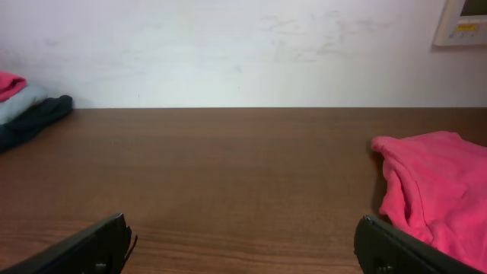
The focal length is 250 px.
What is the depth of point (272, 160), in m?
0.418
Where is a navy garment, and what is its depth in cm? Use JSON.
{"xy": [20, 129], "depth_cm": 52.5}
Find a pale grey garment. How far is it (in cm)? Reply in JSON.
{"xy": [33, 94], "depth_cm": 56.1}
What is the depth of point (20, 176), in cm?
41.5
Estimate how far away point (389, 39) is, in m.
0.511
